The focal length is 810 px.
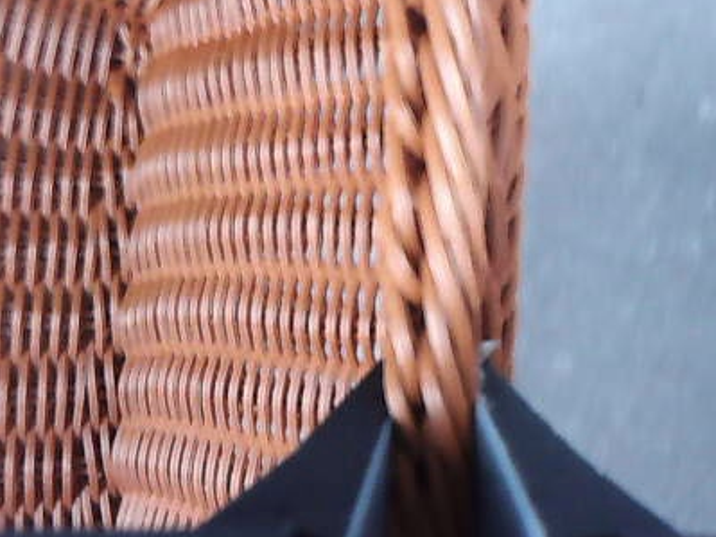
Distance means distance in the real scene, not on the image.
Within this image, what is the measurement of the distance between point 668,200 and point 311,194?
12.19 inches

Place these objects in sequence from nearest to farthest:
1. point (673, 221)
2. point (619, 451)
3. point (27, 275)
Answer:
point (27, 275)
point (619, 451)
point (673, 221)

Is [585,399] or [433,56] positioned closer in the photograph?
[433,56]

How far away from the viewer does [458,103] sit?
0.102 m

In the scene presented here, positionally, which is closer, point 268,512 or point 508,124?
point 268,512

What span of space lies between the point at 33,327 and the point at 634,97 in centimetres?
36.7

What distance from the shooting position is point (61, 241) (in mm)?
230

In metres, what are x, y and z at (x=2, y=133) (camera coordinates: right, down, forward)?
(-0.092, -0.035, 0.221)

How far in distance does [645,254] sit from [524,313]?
0.074m

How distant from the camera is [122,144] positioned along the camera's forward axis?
9.70 inches

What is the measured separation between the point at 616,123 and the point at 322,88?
31.5cm

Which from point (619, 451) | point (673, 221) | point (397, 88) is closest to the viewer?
point (397, 88)

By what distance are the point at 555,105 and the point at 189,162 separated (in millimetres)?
305

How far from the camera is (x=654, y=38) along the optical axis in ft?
1.565

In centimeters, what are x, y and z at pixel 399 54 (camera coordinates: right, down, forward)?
(0.5, -2.8, 10.6)

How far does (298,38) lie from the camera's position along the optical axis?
205mm

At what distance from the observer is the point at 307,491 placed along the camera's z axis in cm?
9.0

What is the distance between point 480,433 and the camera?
0.375ft

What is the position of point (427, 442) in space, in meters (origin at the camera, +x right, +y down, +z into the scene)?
(0.009, 0.022, 0.103)

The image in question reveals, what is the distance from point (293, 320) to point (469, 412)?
90 mm

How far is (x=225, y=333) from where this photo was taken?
0.660 ft

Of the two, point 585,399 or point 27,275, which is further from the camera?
point 585,399

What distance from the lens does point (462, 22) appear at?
0.101 metres
